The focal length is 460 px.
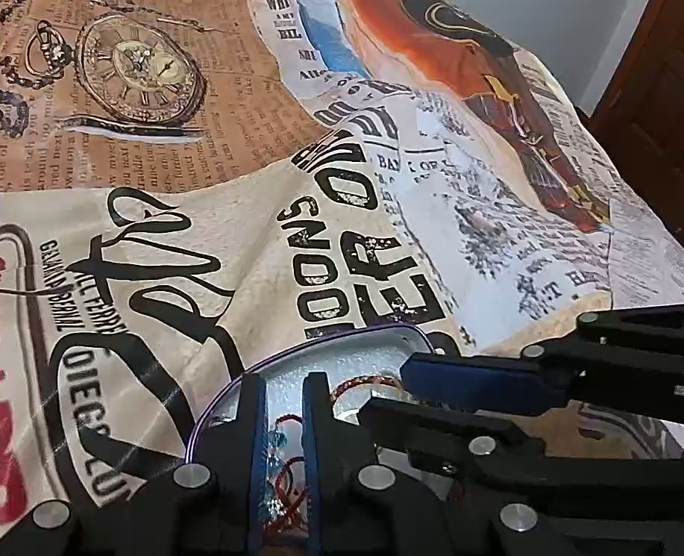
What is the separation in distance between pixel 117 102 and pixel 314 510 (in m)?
0.354

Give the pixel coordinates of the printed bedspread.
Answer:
(154, 210)

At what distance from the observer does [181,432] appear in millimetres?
152

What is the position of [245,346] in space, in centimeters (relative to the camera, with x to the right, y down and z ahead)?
(-3.8, 2.7, 17.6)

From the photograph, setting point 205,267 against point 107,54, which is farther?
point 107,54

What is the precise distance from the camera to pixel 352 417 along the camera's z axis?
0.155 meters

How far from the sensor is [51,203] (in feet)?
0.884

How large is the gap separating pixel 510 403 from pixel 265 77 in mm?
407

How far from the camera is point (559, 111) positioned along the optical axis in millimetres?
496

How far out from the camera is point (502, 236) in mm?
247

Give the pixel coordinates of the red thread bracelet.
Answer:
[284, 475]

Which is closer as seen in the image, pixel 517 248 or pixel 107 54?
pixel 517 248

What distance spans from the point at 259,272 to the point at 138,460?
0.094 m

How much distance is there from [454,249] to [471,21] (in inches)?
18.32

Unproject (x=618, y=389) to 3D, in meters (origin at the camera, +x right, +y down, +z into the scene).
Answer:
(0.088, 0.035, 0.122)

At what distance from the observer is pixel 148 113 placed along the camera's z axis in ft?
1.114

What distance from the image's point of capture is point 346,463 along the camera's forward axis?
0.086 metres

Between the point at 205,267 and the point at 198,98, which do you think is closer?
the point at 205,267

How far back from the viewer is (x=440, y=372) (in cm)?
15.2
